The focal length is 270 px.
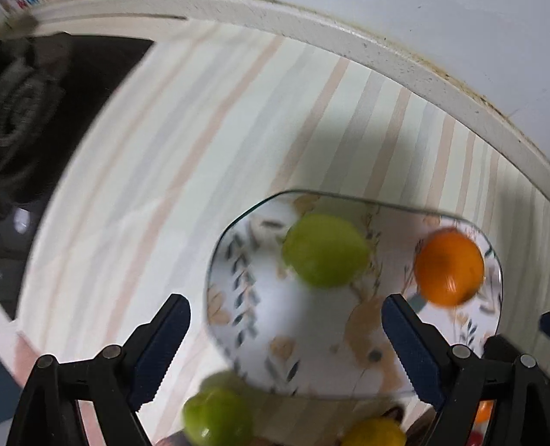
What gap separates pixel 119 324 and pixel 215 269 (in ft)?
0.379

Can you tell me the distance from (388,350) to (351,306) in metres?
0.054

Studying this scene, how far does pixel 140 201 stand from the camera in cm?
21.8

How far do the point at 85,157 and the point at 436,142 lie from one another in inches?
14.88

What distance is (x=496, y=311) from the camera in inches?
7.09

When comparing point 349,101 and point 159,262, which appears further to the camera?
point 349,101

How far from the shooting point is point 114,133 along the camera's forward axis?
0.756 feet

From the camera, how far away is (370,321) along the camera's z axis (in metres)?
0.198

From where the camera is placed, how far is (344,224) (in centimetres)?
16.3

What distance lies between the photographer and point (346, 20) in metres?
0.212

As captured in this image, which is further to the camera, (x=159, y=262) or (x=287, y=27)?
(x=287, y=27)

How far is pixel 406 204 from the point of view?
225 millimetres

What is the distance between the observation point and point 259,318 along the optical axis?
0.643 feet

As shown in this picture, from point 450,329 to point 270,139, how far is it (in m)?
0.247

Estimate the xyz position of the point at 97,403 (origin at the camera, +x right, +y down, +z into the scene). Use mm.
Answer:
(-47, 47, 45)

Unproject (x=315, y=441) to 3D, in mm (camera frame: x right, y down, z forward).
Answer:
(35, 202, 182)

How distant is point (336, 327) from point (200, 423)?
0.422 ft

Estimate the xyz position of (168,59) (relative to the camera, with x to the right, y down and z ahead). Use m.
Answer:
(-0.126, -0.190, 0.249)

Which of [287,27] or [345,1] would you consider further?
[287,27]

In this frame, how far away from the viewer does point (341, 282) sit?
6.66 inches

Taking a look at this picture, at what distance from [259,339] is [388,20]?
31.5cm
